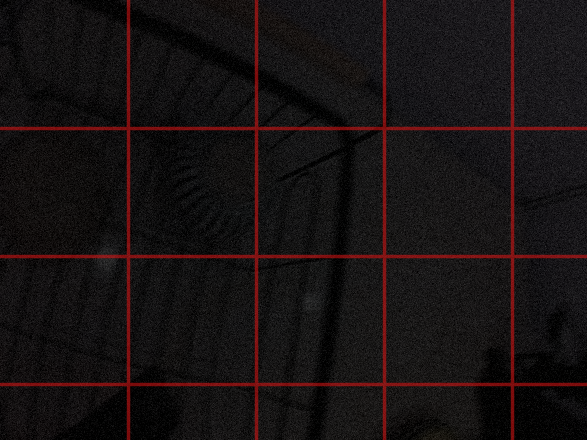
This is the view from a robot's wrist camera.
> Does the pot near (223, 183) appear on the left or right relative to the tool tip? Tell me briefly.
left
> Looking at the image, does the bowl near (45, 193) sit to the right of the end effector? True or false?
False
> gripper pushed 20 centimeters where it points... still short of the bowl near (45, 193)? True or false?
False
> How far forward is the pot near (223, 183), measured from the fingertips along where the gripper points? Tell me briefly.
About 19.7 centimeters.
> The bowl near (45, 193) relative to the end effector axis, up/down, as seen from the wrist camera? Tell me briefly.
Target offset 0.6 centimeters up.
